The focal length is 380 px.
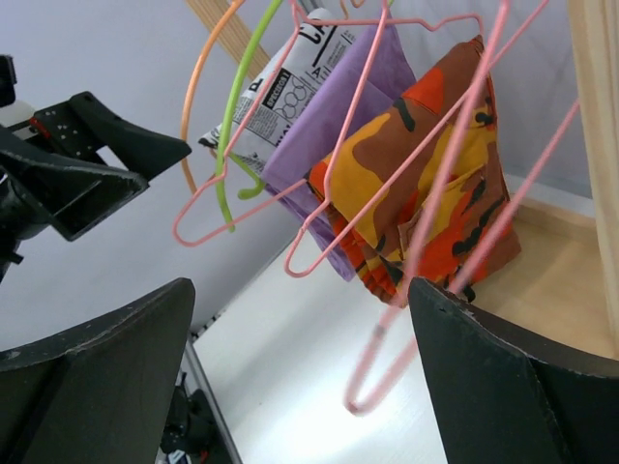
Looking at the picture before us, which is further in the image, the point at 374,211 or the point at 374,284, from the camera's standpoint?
the point at 374,284

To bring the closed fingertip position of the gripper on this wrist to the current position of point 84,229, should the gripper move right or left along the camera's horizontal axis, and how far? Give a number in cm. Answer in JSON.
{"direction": "left", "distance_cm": 17.7}

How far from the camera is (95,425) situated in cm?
8.0

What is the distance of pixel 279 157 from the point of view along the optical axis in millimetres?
415

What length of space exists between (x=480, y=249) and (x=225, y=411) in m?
0.553

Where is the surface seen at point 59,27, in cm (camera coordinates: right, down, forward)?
(-41.0, -34.1, 61.5)

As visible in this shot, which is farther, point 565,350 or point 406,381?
point 406,381

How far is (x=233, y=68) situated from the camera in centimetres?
77.6

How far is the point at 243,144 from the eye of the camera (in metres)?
0.512

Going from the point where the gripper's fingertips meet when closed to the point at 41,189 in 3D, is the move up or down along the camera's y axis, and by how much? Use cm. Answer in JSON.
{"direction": "up", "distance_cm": 5.5}

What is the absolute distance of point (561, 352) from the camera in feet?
0.259

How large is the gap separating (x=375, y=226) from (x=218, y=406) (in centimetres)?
54.4

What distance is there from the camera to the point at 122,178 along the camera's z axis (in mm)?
283

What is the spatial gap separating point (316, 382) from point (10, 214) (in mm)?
507

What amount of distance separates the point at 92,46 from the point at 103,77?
0.050 metres

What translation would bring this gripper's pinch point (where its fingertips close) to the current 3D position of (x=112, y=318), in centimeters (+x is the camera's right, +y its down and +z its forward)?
(-4.8, 0.2, -4.9)

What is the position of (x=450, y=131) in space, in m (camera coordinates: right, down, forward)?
(0.153, -0.112, 0.409)

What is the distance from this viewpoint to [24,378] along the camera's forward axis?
61 mm

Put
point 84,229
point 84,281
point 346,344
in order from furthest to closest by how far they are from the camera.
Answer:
point 84,281 > point 346,344 > point 84,229

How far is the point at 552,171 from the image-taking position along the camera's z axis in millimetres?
651

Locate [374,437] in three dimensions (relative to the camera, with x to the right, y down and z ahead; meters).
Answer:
(0.095, 0.295, 0.549)

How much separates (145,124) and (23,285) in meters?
0.401

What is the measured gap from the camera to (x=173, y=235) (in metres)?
0.846

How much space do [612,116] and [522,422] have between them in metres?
0.206

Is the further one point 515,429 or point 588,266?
point 588,266

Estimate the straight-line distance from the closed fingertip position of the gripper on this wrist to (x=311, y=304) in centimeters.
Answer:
63.2

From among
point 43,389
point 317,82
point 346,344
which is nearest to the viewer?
point 43,389
